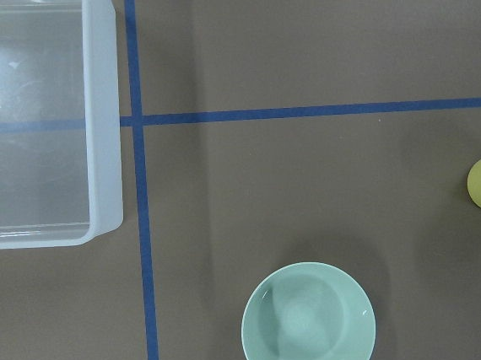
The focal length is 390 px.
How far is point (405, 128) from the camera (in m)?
0.400
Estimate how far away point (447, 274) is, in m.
0.398
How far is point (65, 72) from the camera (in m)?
0.372
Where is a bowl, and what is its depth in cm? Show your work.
Pixel: (308, 320)
Opposite edges: (241, 330), (375, 330)
Apparent size = 375 − 241 = 134 px
Real size ≈ 11.8 cm
Depth = focal length × real size / apparent size = 390 × 11.8 / 134 = 34.3 cm
